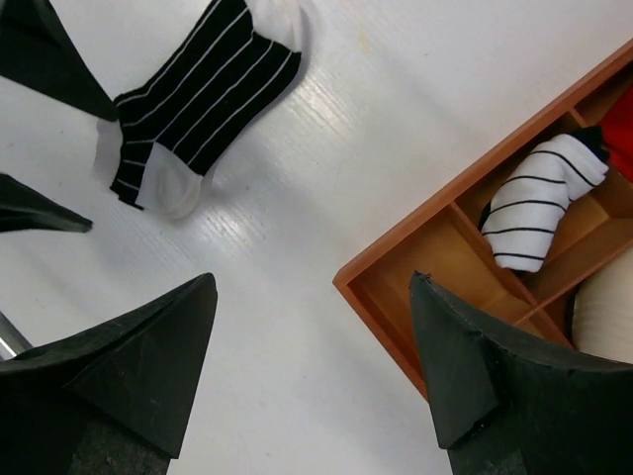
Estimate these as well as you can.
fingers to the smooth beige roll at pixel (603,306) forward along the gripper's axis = 0.034 m
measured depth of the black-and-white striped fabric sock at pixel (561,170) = 0.222 m
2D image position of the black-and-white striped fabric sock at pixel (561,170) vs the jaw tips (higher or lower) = Higher
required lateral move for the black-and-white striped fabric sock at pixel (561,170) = Right
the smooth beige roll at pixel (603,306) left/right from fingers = Right 0.171 m
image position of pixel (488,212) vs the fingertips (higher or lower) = Higher
